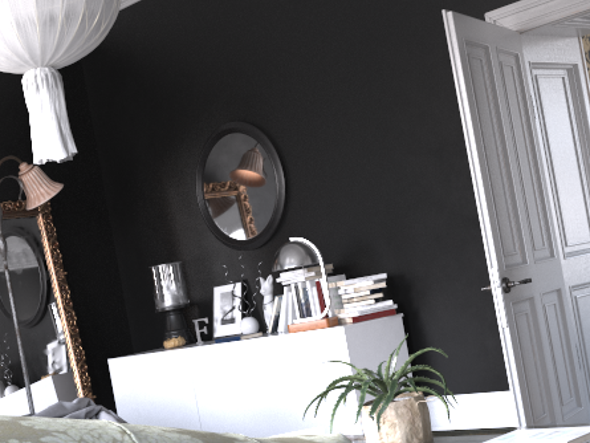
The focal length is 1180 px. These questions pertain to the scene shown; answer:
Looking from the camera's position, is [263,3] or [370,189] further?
[263,3]

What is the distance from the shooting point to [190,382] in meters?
8.04

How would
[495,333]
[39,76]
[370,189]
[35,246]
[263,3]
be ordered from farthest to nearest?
[35,246] > [263,3] > [370,189] > [495,333] > [39,76]

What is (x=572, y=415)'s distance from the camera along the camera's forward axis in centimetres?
637

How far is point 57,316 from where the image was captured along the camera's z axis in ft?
29.3

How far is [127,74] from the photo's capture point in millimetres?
9245

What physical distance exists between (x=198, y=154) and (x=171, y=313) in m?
1.20

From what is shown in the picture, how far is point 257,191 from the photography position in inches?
327

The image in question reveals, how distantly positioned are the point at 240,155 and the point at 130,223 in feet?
4.73

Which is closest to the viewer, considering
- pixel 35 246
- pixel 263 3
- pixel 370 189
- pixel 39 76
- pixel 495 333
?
pixel 39 76

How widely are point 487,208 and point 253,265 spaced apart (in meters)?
2.95

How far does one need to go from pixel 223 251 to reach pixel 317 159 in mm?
1180

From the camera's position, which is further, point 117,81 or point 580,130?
point 117,81

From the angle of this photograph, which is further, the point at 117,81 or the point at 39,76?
the point at 117,81

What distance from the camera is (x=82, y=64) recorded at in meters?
9.63

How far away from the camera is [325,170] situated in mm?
7892

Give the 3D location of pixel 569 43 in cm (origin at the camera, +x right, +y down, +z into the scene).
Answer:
(166, -108, 721)

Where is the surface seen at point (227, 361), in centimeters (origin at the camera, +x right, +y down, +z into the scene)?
(-45, 93, 775)

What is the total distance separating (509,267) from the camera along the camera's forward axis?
595 centimetres

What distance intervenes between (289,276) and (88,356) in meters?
2.29

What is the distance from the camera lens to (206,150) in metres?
8.62

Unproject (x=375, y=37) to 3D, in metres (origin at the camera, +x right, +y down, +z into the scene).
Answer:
(0.51, -1.15, 7.50)

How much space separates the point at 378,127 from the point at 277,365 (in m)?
1.64
